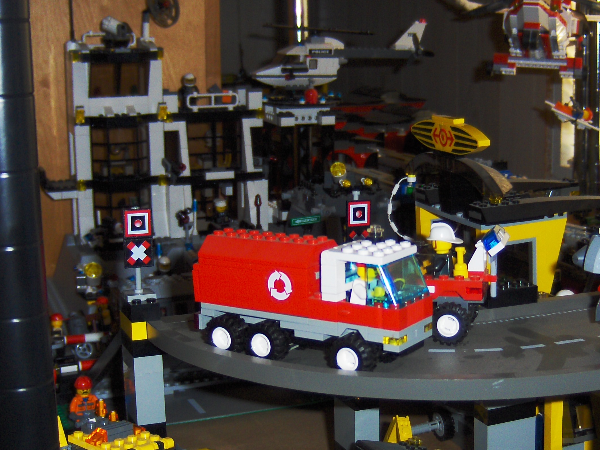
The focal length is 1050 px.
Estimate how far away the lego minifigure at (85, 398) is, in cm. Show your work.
Edges: (79, 376), (79, 426)
True size ≈ 3.3 cm
Size in the image = 426 - 376 = 50 px
Depth = focal length × true size / size in the image = 1050 × 3.3 / 50 = 69.3 cm
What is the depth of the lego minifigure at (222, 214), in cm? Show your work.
Edges: (218, 196), (223, 228)
True size ≈ 2.7 cm
Size in the image = √((223 - 218)² + (228 - 196)²) = 32 px
Depth = focal length × true size / size in the image = 1050 × 2.7 / 32 = 88.6 cm
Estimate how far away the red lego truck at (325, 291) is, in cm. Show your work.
Edges: (193, 291), (432, 307)
True size ≈ 11.4 cm
Size in the image = √((432 - 193)² + (307 - 291)²) = 240 px
Depth = focal length × true size / size in the image = 1050 × 11.4 / 240 = 49.9 cm
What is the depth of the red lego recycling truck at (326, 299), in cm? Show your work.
Edges: (194, 292), (431, 309)
True size ≈ 11.3 cm
Size in the image = √((431 - 194)² + (309 - 292)²) = 238 px
Depth = focal length × true size / size in the image = 1050 × 11.3 / 238 = 49.9 cm
